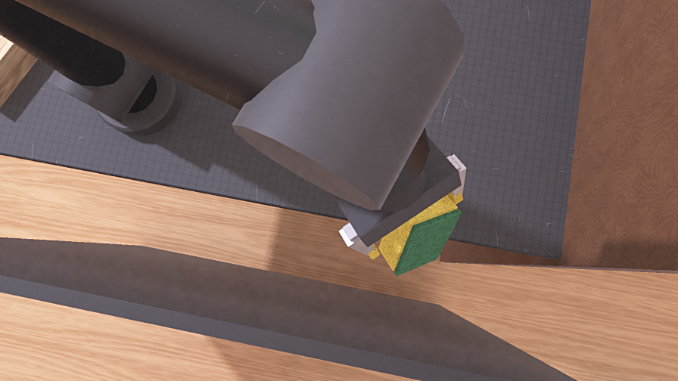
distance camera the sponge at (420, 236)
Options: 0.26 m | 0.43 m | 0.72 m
0.43 m
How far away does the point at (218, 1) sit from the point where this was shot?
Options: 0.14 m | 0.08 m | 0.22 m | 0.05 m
0.22 m
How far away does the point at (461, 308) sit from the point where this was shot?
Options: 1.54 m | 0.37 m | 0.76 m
1.54 m
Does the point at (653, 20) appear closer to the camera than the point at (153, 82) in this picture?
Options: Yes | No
Yes
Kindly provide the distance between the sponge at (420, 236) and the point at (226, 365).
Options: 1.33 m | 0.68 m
1.33 m
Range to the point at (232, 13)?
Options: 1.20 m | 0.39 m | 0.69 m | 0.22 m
0.22 m
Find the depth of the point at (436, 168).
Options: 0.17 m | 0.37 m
0.37 m
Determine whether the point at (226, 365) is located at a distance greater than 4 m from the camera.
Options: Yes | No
No
